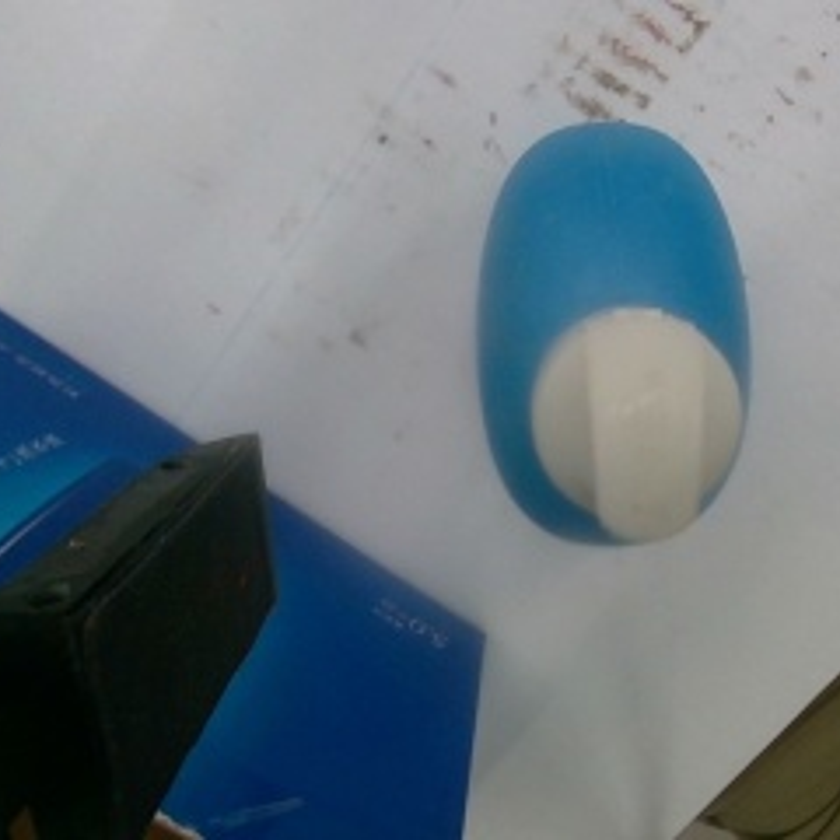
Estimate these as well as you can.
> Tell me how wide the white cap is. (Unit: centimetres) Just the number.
3.2
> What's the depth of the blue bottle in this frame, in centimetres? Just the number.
11.9
